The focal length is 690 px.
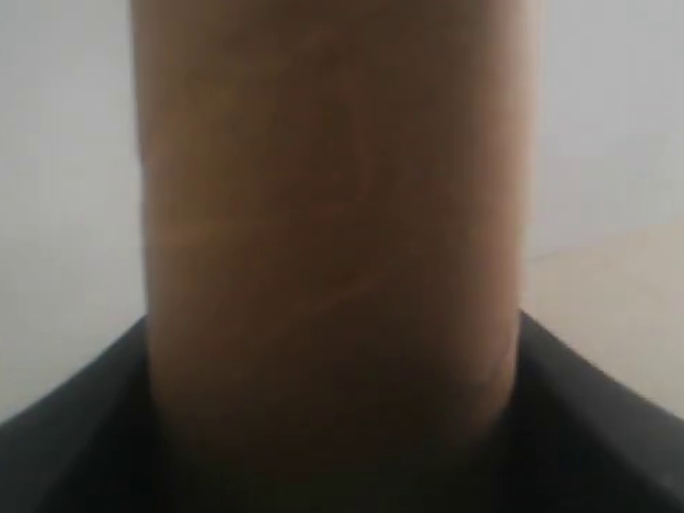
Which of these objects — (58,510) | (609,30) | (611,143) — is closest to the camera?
(58,510)

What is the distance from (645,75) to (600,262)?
0.265 m

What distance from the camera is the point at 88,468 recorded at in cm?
7.5

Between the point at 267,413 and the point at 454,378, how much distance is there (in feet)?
0.074

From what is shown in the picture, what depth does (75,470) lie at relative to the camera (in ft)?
0.237

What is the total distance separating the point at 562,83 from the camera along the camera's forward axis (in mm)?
756

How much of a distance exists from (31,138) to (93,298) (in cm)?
15.6

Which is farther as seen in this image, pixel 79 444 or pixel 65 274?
pixel 65 274

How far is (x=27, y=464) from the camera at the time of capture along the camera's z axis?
7.1 centimetres

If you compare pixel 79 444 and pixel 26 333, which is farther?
pixel 26 333

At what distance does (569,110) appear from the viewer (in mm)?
788

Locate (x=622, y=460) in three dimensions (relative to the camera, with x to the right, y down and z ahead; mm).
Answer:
(28, 20, 74)

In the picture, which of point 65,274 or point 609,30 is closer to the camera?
point 65,274

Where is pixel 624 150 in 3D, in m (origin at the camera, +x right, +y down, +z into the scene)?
(0.363, -0.138, 0.896)

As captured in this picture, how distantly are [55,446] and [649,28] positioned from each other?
2.785 feet

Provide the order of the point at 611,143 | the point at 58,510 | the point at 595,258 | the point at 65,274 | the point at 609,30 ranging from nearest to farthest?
the point at 58,510 → the point at 65,274 → the point at 609,30 → the point at 611,143 → the point at 595,258

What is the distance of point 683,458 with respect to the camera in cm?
7.3

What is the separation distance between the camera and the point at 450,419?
8.3 cm

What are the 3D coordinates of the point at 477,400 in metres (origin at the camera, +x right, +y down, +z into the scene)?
(0.017, 0.017, 0.087)

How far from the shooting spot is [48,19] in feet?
1.461

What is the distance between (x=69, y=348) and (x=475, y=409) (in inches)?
22.65

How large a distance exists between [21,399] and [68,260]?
146 millimetres

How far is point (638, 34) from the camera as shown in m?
0.775
